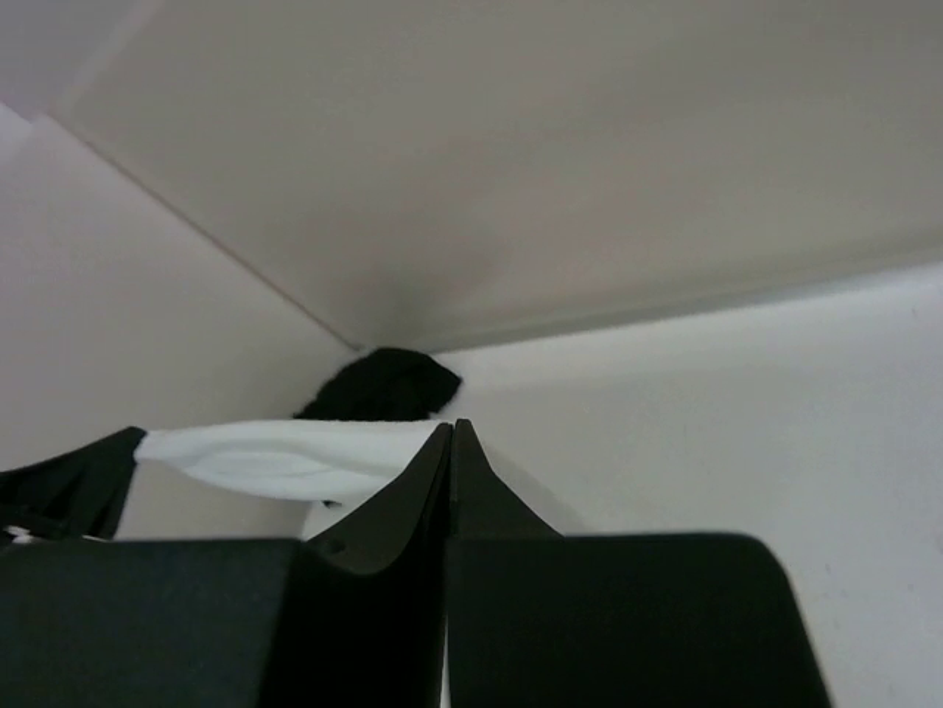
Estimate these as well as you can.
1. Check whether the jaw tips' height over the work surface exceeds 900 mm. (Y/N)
N.
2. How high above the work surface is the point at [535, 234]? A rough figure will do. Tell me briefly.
Its height is 144 mm.
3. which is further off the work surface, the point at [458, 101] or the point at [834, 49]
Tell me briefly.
It's the point at [458, 101].
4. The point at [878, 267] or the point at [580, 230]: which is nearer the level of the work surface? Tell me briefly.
It's the point at [878, 267].
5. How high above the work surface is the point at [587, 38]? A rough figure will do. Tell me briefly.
Its height is 323 mm.
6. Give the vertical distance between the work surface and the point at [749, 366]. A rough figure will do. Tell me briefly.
It's 0 mm up.
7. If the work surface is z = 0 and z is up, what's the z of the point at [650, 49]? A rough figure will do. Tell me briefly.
Its height is 295 mm.
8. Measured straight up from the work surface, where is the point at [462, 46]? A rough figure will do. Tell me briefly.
Its height is 364 mm.
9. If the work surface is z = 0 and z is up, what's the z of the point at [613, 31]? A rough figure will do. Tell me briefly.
Its height is 320 mm.
